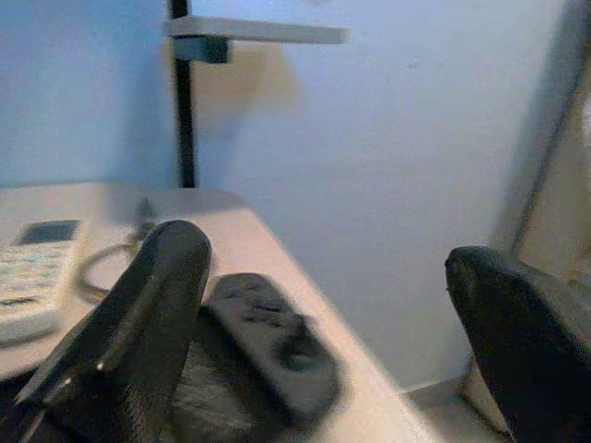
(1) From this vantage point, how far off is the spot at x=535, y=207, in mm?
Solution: 830 mm
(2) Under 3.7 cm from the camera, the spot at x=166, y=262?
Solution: no
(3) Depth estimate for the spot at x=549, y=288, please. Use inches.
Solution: 2.8 in
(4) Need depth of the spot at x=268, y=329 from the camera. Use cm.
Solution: 17.8 cm
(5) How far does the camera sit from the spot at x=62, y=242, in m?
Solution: 0.279 m
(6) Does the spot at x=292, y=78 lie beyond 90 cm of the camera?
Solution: no
